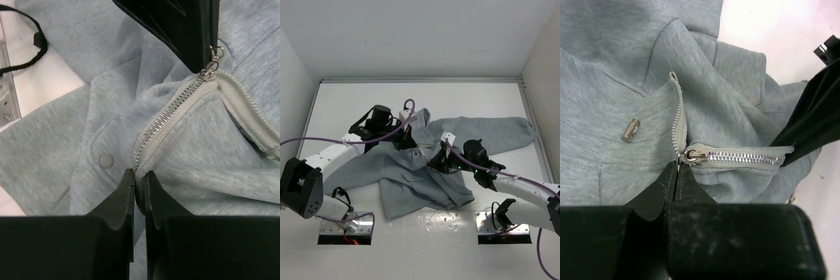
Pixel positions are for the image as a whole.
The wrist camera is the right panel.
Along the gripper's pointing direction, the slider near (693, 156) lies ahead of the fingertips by 0.01 metres.
